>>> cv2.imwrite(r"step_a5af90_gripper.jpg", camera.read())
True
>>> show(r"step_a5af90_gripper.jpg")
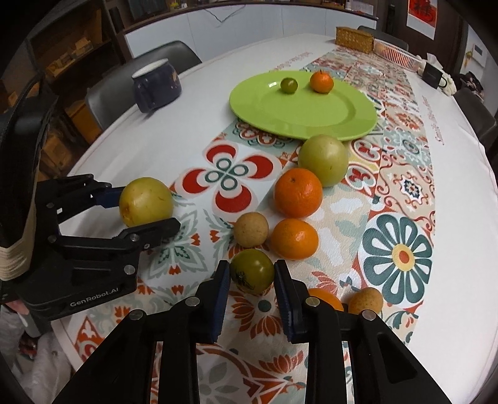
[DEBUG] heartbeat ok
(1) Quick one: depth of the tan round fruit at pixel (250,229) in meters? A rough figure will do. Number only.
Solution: 0.14
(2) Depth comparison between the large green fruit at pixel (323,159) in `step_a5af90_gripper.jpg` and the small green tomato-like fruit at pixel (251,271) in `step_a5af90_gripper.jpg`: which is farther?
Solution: large green fruit
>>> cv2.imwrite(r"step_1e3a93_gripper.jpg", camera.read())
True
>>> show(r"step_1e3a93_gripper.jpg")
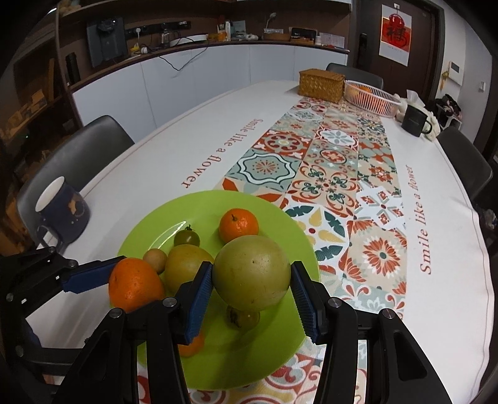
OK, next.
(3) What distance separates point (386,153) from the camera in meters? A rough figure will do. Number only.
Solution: 0.35
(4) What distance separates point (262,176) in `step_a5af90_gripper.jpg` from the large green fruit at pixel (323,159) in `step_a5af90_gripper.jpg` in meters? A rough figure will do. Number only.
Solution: 0.07
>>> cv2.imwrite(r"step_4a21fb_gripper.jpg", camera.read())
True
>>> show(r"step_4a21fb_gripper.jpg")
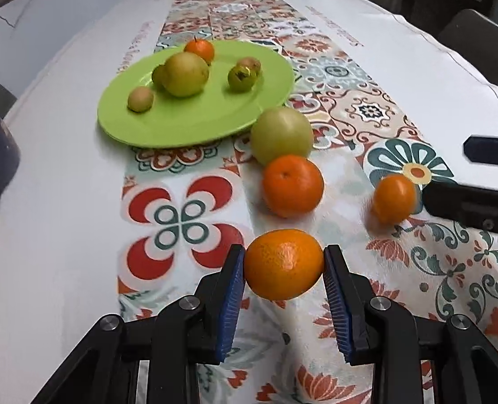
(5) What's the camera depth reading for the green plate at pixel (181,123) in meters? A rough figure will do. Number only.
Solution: 0.25
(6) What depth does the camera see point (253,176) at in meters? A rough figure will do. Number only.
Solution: 0.21
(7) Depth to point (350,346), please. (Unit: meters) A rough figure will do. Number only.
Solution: 0.07
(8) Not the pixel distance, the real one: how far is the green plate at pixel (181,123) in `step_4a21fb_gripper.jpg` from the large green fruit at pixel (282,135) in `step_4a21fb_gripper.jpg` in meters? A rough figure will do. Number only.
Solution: 0.11
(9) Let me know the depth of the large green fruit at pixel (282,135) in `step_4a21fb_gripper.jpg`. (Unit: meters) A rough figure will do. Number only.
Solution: 0.19
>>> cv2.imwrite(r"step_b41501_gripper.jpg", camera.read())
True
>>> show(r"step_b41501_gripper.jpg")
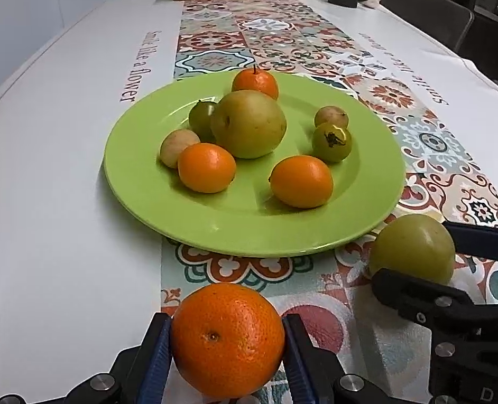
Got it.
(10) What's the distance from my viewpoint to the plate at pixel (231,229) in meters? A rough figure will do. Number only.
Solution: 0.18
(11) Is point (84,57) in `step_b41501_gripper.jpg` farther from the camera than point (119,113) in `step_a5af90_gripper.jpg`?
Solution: yep
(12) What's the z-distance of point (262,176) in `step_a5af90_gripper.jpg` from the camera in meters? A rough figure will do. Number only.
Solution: 0.19
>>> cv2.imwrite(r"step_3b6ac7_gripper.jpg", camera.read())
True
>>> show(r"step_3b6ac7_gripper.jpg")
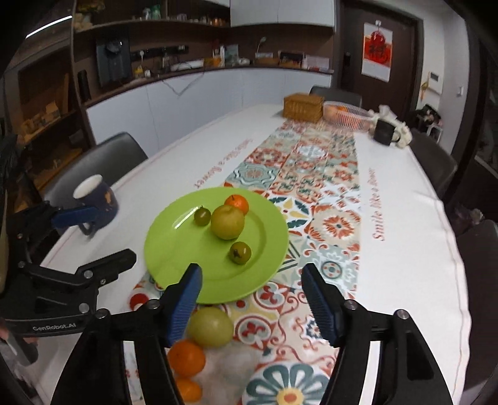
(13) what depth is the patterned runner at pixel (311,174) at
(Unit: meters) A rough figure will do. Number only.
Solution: 0.43
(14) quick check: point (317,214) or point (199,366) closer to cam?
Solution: point (199,366)
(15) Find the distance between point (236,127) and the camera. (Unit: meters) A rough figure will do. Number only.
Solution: 0.67
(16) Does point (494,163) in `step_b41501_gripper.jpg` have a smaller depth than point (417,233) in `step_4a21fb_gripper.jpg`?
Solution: nope
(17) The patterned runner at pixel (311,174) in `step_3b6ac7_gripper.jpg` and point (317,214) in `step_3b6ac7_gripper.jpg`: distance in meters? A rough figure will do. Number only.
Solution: 0.13
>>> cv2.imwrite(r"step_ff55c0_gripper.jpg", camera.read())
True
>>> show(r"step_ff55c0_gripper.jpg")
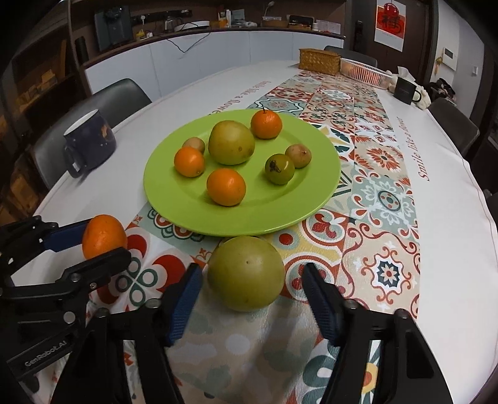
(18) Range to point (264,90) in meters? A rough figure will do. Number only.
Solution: 0.39
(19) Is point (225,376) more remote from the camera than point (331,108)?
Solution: nope
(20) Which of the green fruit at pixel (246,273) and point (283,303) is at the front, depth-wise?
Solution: green fruit at pixel (246,273)
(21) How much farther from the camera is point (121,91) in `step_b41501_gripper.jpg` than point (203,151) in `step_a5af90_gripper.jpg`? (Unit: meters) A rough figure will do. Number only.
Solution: 0.11
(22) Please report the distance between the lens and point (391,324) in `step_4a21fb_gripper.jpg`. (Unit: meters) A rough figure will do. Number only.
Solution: 0.06
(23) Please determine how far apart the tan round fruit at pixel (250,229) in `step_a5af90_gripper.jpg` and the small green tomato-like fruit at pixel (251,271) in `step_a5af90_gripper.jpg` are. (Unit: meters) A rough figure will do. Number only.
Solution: 0.04
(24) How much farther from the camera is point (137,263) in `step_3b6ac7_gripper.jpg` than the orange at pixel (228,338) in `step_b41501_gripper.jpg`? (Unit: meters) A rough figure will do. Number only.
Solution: 0.16
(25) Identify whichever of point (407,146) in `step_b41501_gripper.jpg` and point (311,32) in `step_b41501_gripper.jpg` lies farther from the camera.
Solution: point (311,32) in `step_b41501_gripper.jpg`
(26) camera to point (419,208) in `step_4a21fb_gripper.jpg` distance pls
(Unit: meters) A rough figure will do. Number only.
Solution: 0.19
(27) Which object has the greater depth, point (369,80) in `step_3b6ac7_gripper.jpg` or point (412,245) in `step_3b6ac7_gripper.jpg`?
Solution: point (369,80) in `step_3b6ac7_gripper.jpg`
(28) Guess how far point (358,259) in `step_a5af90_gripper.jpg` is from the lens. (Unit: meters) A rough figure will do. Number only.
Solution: 0.14
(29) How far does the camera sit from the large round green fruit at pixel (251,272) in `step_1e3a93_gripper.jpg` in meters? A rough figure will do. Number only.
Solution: 0.10
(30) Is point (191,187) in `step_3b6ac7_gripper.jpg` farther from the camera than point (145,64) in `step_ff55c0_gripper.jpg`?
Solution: nope
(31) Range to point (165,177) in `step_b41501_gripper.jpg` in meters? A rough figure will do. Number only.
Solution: 0.21
